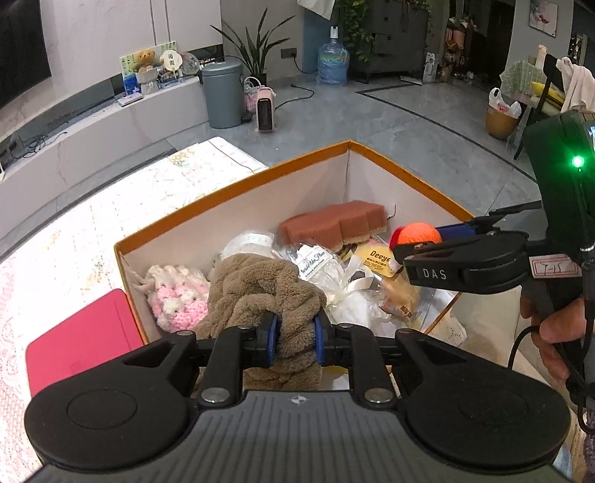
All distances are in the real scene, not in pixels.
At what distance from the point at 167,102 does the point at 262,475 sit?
1.748m

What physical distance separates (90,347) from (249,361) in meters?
0.127

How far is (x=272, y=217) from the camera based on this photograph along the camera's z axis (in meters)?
0.310

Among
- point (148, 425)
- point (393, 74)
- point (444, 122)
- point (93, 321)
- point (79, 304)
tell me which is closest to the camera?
point (148, 425)

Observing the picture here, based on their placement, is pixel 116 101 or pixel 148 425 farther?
pixel 116 101

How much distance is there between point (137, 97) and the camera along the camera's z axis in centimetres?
125.3

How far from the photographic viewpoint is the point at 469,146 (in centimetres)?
145.2

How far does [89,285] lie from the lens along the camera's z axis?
0.303 meters

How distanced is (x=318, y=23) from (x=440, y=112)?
1.284 meters

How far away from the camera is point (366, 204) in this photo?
1.092ft

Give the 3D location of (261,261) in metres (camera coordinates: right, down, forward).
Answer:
(-0.021, 0.007, 0.158)

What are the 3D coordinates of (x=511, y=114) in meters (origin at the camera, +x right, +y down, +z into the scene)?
(1.485, -0.939, 1.346)

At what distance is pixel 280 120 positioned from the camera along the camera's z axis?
5.166 feet

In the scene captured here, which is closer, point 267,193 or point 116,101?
point 267,193

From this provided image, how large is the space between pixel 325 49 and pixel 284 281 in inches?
97.46

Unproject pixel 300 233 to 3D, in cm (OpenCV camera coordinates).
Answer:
(0.2, -1.7, 29.1)

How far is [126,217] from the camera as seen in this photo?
39.4 cm

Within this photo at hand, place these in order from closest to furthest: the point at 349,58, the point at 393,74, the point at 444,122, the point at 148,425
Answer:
the point at 148,425
the point at 444,122
the point at 349,58
the point at 393,74

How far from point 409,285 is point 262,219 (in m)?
0.171

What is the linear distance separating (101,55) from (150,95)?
47.0 cm

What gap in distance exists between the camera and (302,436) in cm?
5.0

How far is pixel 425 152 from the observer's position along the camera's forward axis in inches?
52.75

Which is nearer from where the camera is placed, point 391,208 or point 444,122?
point 391,208
